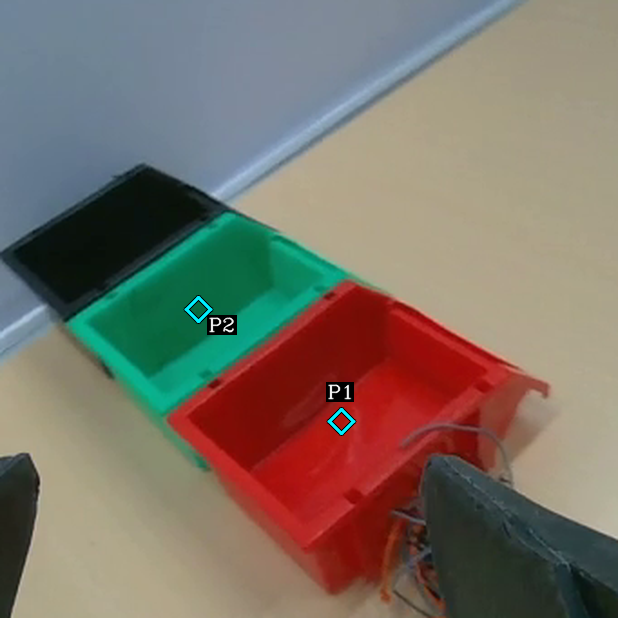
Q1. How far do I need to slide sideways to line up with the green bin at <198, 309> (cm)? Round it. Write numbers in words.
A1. left by three centimetres

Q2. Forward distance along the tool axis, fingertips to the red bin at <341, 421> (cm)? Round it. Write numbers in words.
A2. nineteen centimetres

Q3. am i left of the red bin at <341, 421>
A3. yes

